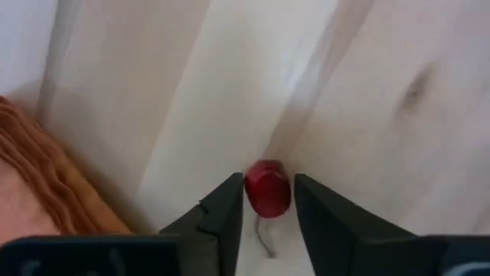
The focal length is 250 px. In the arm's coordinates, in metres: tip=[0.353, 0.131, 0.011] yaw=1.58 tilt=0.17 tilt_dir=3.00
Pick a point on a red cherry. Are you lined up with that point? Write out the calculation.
Red cherry: at (268, 188)
Spot straight below the gripper: (270, 183)
Gap right in the image ≈ -0.002 m
Gap up in the image ≈ 0.001 m
Image right, in the arm's axes = (cos(yaw), sin(yaw)) = (cos(1.58), sin(1.58)) = (-0.009, 1.000)
Image up, in the arm's axes = (-sin(yaw), cos(yaw)) = (-1.000, -0.009)
Move = gap right * image right + gap up * image up = -0.002 * (-0.009, 1.000) + 0.001 * (-1.000, -0.009) = (-0.001, -0.002) m
Goal = tip + move = (0.353, 0.131) + (-0.001, -0.002) = (0.352, 0.129) m
Length of the move = sqrt((-0.001)^2 + (-0.002)^2) = 0.002 m
Lined up (within 0.02 m)? 0.002 < 0.02, so yes
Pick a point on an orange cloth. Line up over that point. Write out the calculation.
Orange cloth: at (82, 215)
Spot straight below the gripper: (270, 183)
Gap right in the image ≈ -0.079 m
Gap up in the image ≈ -0.009 m
Image right, in the arm's axes = (cos(yaw), sin(yaw)) = (cos(1.58), sin(1.58)) = (-0.009, 1.000)
Image up, in the arm's axes = (-sin(yaw), cos(yaw)) = (-1.000, -0.009)
Move = gap right * image right + gap up * image up = -0.079 * (-0.009, 1.000) + (-0.009) * (-1.000, -0.009) = (0.010, -0.079) m
Goal = tip + move = (0.353, 0.131) + (0.010, -0.079) = (0.363, 0.052) m
Length of the move = sqrt(0.010^2 + (-0.079)^2) = 0.080 m
Lined up before the move (within 0.02 m)? 0.080 >= 0.02, so no
